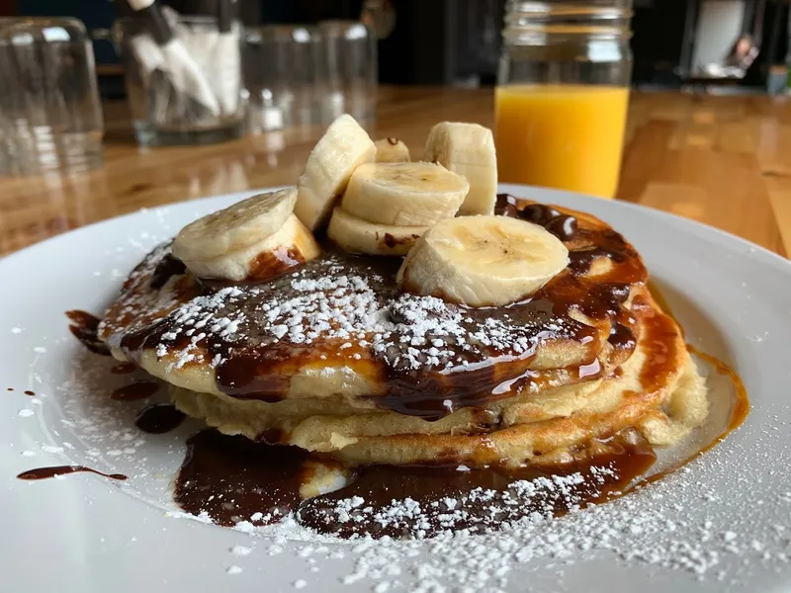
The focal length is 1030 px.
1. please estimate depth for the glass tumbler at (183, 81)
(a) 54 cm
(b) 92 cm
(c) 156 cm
a
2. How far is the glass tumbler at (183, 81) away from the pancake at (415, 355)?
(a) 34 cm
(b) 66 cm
a
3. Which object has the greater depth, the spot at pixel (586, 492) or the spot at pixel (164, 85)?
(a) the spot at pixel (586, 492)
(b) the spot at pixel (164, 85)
b
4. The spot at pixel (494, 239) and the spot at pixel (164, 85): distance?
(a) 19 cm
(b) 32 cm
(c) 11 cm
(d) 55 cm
b
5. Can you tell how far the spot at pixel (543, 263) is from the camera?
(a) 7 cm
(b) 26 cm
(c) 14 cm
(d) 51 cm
b
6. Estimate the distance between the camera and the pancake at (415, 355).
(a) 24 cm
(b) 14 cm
a
